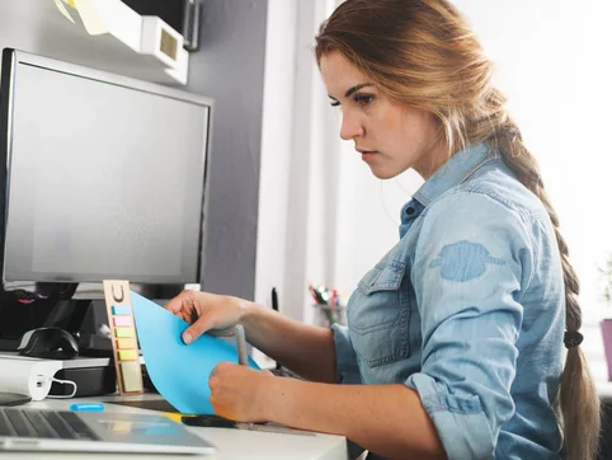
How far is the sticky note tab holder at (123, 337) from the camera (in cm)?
131.6
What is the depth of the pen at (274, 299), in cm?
193.7
